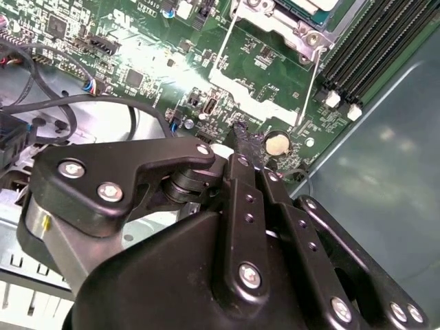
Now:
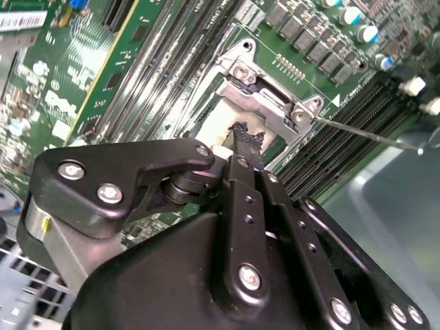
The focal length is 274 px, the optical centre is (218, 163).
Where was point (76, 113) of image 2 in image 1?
out of view
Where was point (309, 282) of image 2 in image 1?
on the gripper
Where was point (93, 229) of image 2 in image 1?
on the gripper
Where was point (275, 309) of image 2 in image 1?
on the gripper
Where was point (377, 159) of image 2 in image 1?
out of view
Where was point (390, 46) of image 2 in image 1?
out of view
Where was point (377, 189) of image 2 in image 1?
out of view
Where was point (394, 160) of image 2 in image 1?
out of view
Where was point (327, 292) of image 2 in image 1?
on the gripper
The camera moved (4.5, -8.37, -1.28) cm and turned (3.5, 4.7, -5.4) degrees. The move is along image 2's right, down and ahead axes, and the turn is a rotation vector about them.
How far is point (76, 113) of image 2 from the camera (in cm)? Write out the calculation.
Match in image 1: out of view, so can't triangulate
Estimated depth ≈ 17.7 cm
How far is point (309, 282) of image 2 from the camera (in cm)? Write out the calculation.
Match in image 1: it moves with the camera, so can't triangulate
Estimated depth ≈ 7.0 cm
